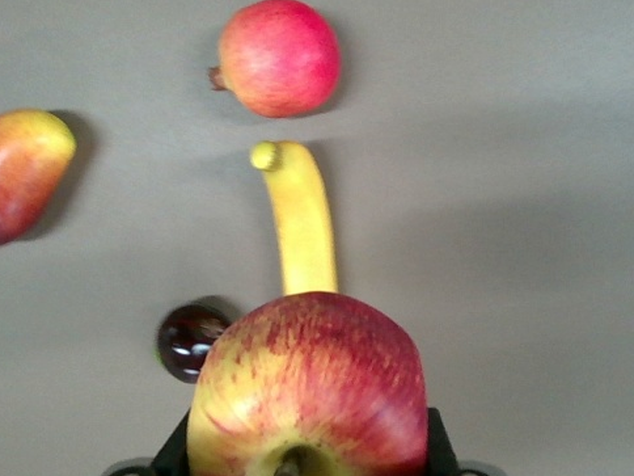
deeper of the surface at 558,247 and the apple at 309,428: the surface at 558,247
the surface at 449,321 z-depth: 16 inches
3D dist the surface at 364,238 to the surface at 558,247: 6 inches
